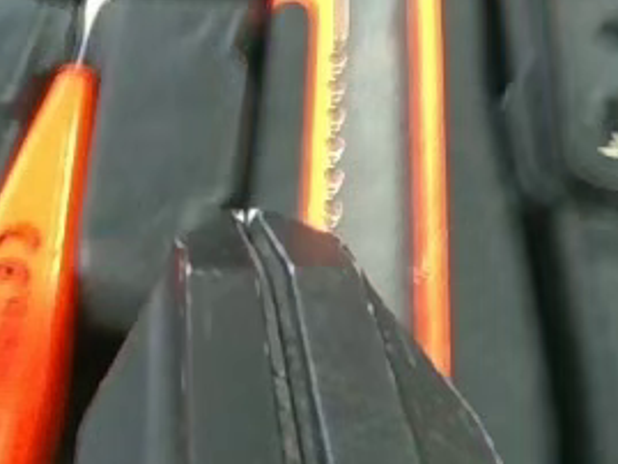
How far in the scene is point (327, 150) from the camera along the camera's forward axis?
11.8 cm

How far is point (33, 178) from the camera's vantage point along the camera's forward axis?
11.4cm

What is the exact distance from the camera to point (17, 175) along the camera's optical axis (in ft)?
0.375

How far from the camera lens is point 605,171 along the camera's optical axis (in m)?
0.105

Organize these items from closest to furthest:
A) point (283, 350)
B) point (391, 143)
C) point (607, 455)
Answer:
point (283, 350) → point (607, 455) → point (391, 143)

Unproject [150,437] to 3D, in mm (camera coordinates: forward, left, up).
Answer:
(63, 11, -14)

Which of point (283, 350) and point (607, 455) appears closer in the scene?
point (283, 350)

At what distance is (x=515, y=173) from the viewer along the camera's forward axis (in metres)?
0.114

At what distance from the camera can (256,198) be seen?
11.5 centimetres

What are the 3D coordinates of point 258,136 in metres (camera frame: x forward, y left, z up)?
(0.120, 0.007, 0.013)

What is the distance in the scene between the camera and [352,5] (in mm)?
132

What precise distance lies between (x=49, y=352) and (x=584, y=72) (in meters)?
0.071

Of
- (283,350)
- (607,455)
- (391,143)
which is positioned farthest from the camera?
(391,143)

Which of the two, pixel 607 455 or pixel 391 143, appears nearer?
pixel 607 455

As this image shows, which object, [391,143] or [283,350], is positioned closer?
[283,350]

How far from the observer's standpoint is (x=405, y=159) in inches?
4.62

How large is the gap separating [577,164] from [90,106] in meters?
0.062

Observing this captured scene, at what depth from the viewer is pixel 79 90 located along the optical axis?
0.122 m

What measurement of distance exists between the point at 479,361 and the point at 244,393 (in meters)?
0.043

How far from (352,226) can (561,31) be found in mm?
35

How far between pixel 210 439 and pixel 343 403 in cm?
1.0

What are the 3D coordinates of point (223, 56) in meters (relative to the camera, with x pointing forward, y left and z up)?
(0.123, 0.012, 0.024)
